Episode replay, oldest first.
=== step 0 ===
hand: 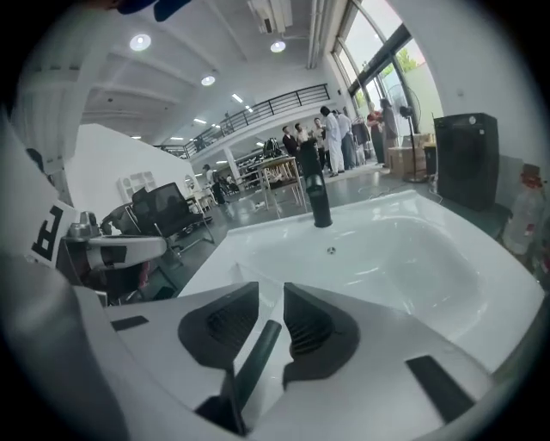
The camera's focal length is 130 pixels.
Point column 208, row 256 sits 1.35 m from the camera.
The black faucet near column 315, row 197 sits 0.27 m from the camera.
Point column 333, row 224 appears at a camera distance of 0.29 m.
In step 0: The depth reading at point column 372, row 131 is 2.42 m.
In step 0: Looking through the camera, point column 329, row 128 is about 2.59 m away.
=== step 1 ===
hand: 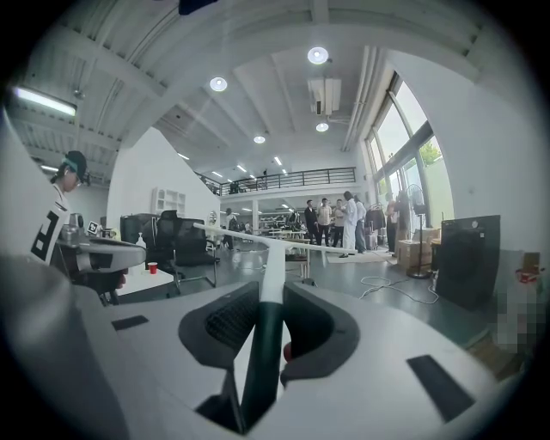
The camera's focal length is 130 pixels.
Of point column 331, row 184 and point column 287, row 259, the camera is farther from point column 331, row 184.
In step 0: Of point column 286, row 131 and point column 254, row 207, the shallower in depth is point column 254, row 207.
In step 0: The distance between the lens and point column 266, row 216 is 1.90 m.
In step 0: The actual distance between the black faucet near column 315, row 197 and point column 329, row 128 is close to 3.36 m.
